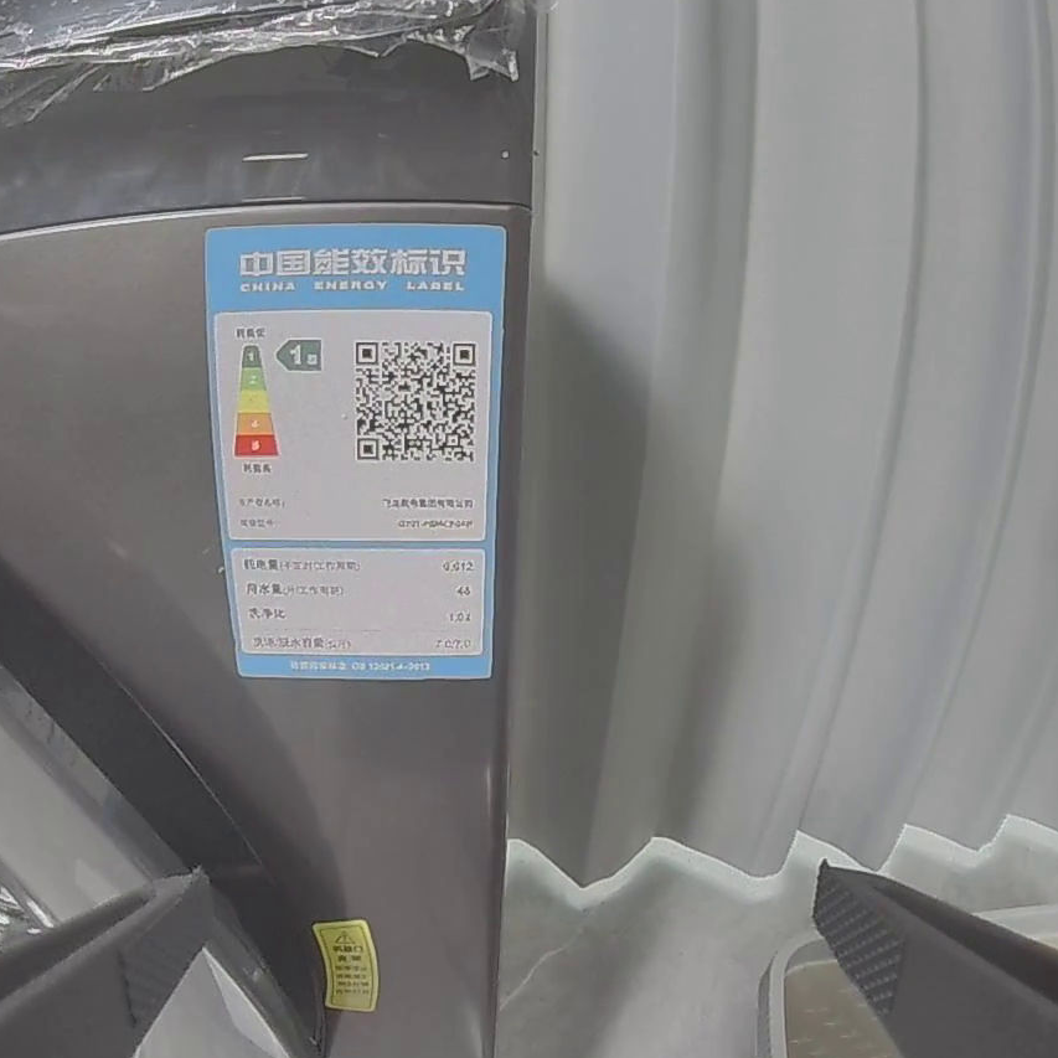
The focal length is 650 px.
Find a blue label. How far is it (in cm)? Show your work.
Location: (357, 454)
Edges: (215, 448), (496, 453)
Size in the image = √((496 - 215)² + (453 - 448)²) = 281 px
Real size ≈ 6.6 cm
Depth = focal length · real size / size in the image = 650 · 6.6 / 281 = 15.3 cm
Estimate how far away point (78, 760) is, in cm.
13.0
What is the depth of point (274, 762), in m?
0.173
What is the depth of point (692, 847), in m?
0.861
